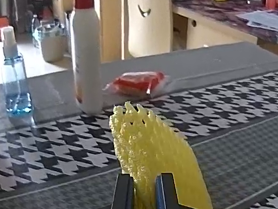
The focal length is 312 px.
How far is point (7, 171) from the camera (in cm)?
32.2
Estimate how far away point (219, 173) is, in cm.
33.0
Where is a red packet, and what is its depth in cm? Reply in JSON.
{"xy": [139, 84], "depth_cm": 47.7}
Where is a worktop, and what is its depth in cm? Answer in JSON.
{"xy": [268, 124], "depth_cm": 41.9}
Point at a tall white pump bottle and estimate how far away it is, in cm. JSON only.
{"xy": [86, 54], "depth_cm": 39.6}
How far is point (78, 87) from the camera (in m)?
0.423
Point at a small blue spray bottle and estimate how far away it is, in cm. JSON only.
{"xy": [15, 84], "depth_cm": 40.6}
